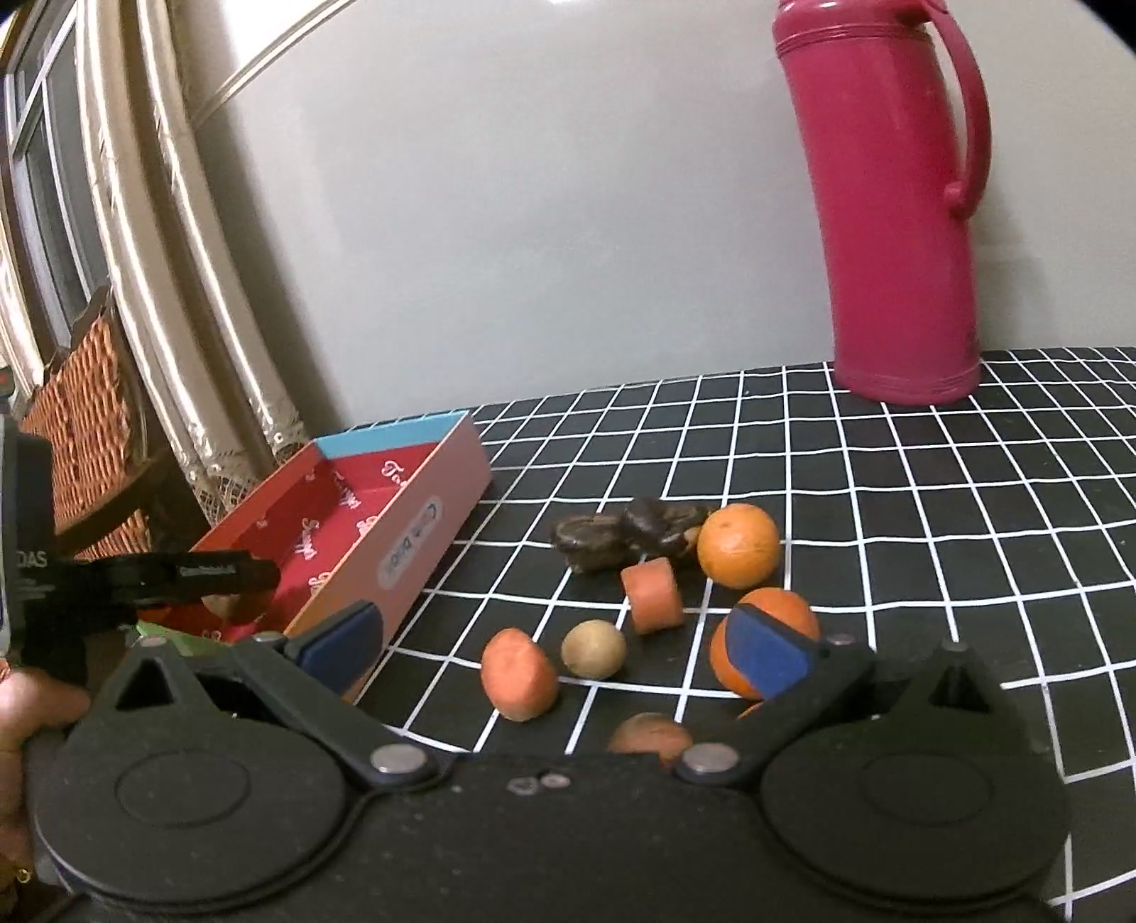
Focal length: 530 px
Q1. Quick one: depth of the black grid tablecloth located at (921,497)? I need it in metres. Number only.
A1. 0.241

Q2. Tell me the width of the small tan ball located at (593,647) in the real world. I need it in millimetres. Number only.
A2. 28

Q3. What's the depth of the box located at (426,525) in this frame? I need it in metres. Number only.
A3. 0.310

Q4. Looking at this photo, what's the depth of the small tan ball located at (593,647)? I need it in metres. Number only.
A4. 0.205

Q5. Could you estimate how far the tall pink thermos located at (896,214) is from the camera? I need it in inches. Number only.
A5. 10.3

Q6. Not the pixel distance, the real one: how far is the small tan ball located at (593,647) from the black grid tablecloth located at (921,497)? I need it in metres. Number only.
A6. 0.199

